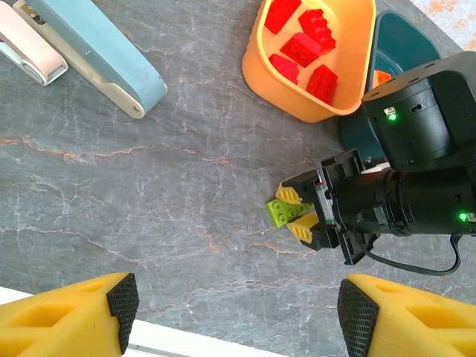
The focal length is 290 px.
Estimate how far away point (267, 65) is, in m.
0.316
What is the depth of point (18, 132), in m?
0.260
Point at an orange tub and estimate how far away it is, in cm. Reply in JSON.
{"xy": [351, 18], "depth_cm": 45.5}
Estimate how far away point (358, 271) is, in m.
0.405
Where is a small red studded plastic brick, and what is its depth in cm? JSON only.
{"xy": [301, 48], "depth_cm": 39.7}
